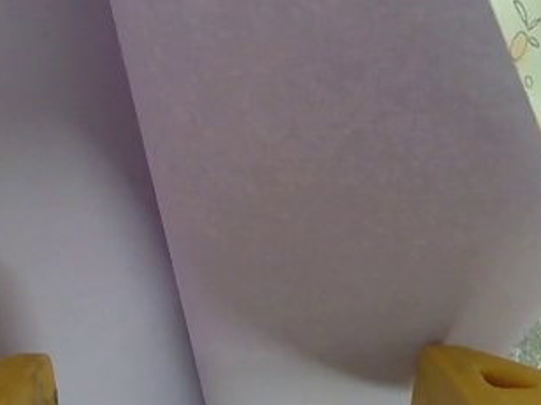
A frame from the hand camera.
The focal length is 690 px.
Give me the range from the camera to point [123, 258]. Approx. 11.1 centimetres.
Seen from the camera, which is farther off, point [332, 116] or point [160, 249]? Point [160, 249].
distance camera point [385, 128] Approx. 8.8 centimetres.
